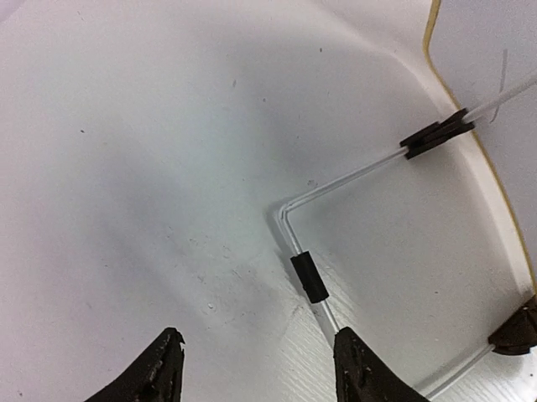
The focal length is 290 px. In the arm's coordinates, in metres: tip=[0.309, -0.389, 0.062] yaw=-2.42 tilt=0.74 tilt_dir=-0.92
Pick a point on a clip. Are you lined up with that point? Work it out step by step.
Clip: at (436, 135)
Spot straight below the gripper: (255, 318)
Offset right in the image ≈ 0.126 m
Offset up in the image ≈ 0.113 m
Image right, in the arm's axes = (cos(yaw), sin(yaw)) = (cos(-2.42), sin(-2.42)) = (-0.751, -0.661)
Image up, in the arm's axes = (-sin(yaw), cos(yaw)) = (0.661, -0.751)
Move = offset right × image right + offset up × image up = 0.126 × (-0.751, -0.661) + 0.113 × (0.661, -0.751) = (-0.020, -0.168) m
Goal = tip + move = (0.309, -0.389) + (-0.020, -0.168) = (0.289, -0.557) m
Length of the move = √((-0.020)² + (-0.168)²) = 0.169 m
Lined up (within 0.02 m)? 0.169 ≥ 0.02, so no
